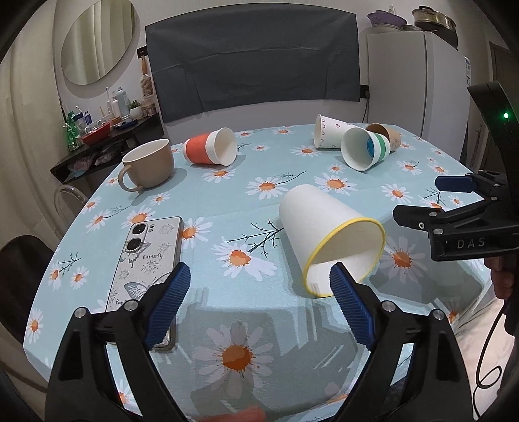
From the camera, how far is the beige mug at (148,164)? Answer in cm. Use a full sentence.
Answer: Relative to the camera, the beige mug at (148,164) sits at a depth of 29.6 centimeters.
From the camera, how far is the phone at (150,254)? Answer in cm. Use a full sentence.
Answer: Relative to the camera, the phone at (150,254) sits at a depth of 19.2 centimeters.
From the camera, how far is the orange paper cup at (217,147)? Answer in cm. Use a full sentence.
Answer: Relative to the camera, the orange paper cup at (217,147) sits at a depth of 34.3 centimeters.
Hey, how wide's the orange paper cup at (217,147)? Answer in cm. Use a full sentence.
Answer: The width across the orange paper cup at (217,147) works out to 5.7 centimeters.
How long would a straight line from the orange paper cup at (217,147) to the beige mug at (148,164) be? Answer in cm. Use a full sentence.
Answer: Between the orange paper cup at (217,147) and the beige mug at (148,164), the distance is 12.6 centimeters.
